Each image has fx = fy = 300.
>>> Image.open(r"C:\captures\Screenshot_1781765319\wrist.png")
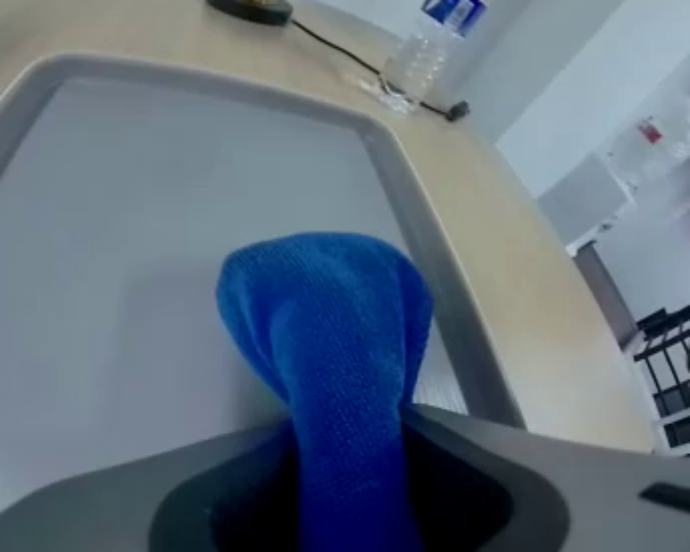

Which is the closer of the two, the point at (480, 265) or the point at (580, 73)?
the point at (480, 265)

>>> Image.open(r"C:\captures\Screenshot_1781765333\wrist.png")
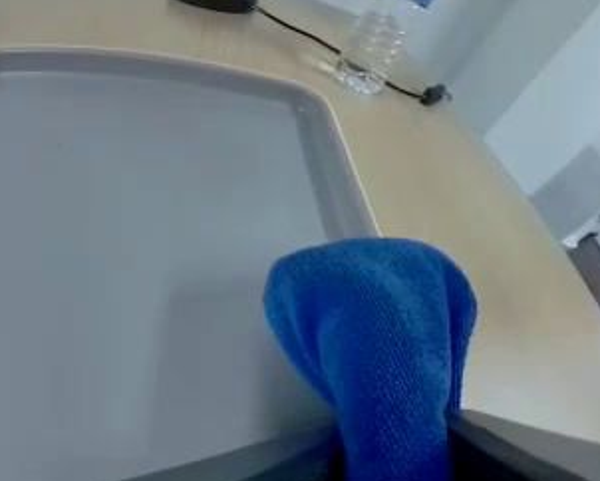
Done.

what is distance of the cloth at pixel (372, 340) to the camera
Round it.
3 in

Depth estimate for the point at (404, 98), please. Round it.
15 in

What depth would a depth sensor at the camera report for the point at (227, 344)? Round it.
4 in

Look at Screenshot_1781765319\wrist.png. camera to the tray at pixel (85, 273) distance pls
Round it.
4 in

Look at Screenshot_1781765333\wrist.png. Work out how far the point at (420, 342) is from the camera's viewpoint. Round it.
3 in

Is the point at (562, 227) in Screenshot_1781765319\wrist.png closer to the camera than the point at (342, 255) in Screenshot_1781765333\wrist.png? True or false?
false

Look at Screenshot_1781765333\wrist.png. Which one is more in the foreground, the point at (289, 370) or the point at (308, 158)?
the point at (289, 370)

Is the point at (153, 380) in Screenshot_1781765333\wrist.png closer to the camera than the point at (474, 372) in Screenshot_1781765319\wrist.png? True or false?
true

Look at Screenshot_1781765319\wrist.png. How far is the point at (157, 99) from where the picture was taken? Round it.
6 in

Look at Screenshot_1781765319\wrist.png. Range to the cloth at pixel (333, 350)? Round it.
4 in

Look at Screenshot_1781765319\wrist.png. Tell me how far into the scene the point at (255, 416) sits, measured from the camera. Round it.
4 in

